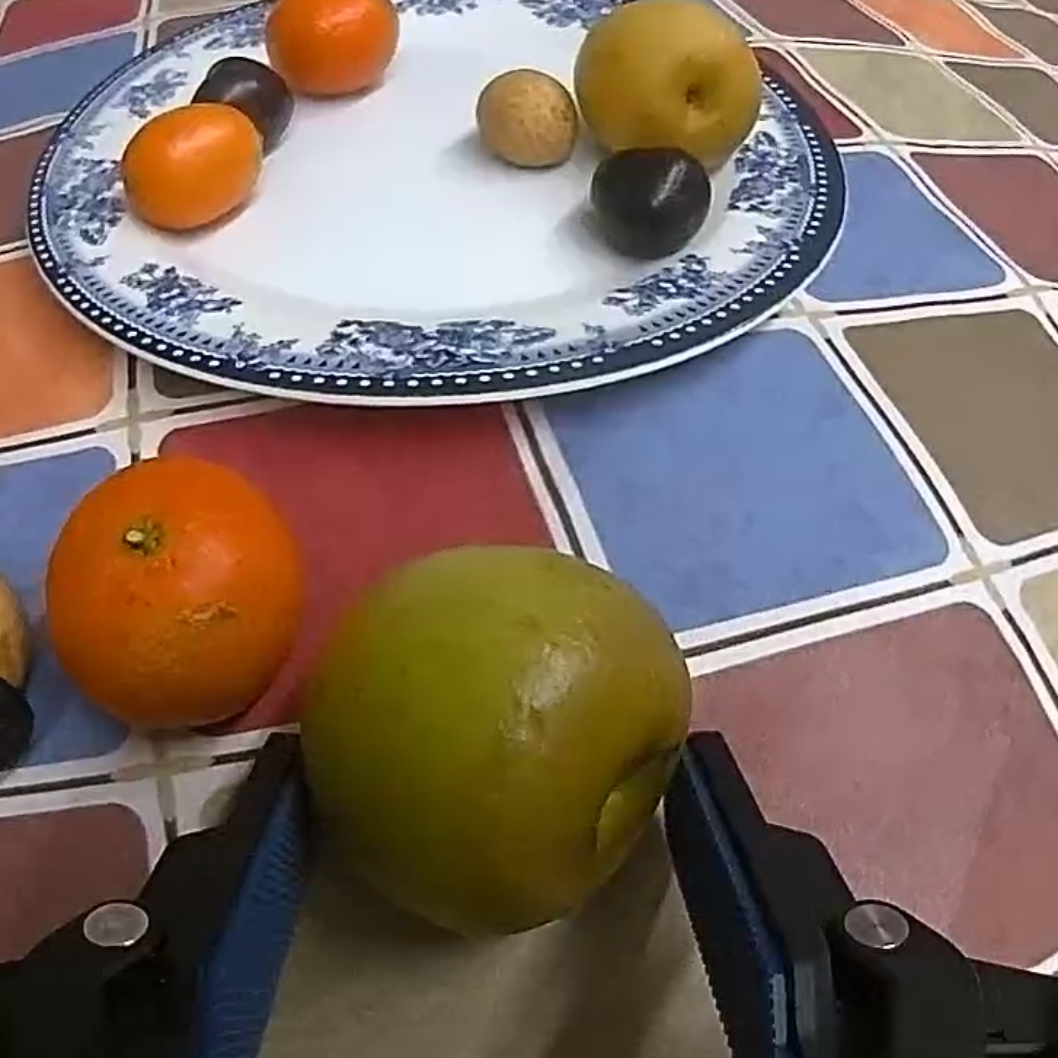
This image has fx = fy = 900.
How wide should I open the fingers to get around the large green-yellow fruit located at x=499, y=703? Spell it out.
four centimetres
Seen from the camera, which is farther off, the large green-yellow fruit located at x=499, y=703 or the blue-and-white plate?
the blue-and-white plate
